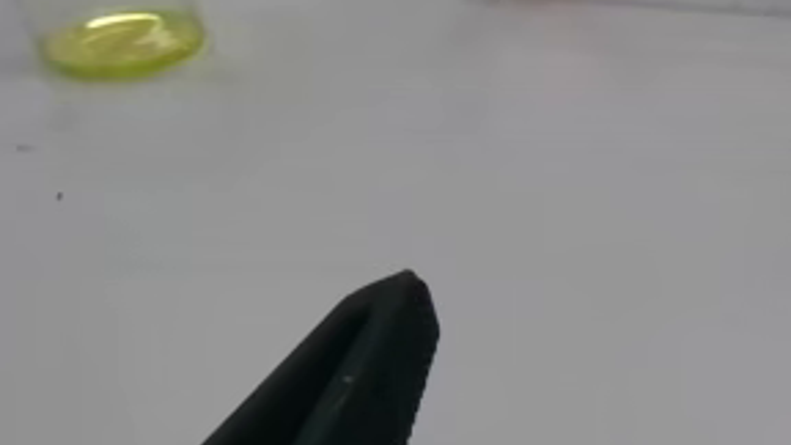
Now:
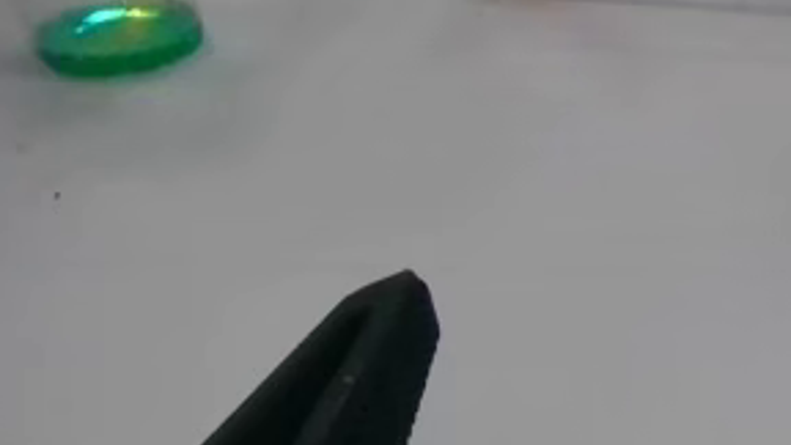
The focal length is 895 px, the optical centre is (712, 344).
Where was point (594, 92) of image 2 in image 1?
[595, 93]
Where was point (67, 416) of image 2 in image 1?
[70, 416]
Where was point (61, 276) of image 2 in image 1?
[64, 276]
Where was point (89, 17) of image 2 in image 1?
[92, 20]
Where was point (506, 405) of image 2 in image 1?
[508, 406]
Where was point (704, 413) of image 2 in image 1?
[705, 414]
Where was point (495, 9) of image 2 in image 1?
[496, 11]
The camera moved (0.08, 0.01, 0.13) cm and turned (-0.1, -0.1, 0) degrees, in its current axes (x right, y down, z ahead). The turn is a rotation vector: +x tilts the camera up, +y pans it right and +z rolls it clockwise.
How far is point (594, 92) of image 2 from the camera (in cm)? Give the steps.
In image 1: (595, 93)
Lens distortion: small
With the camera's turn undone = (595, 93) rotated by (0.1, 0.1, 0) degrees = (597, 91)
Shift in x = 597 - 594 = 3 px, too small to triangulate
Depth by eye ~ 43.5 cm
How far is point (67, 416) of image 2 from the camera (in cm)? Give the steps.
In image 1: (70, 416)
Lens distortion: too large to triangulate
Depth by eye ~ 27.5 cm
